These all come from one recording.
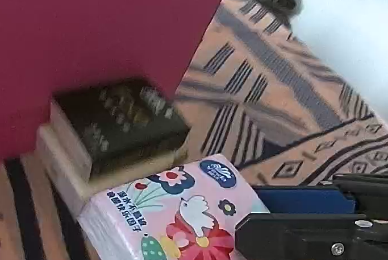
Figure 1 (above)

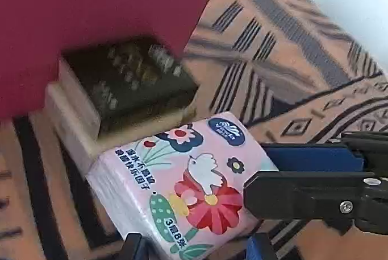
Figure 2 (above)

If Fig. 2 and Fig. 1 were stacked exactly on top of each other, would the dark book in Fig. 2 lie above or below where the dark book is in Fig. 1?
above
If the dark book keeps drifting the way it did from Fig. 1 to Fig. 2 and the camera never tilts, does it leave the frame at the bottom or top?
top
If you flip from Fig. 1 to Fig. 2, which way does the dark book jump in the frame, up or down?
up
